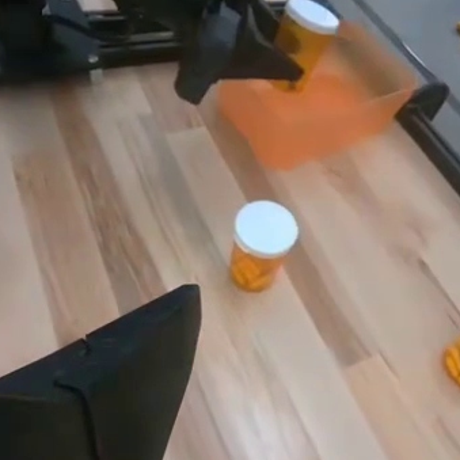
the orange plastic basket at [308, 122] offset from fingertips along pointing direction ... 0.306 m.
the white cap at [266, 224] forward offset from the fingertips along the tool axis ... 0.197 m.
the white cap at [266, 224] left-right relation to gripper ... Left.
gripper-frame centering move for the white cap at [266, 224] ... Left by 0.031 m, down by 0.054 m.
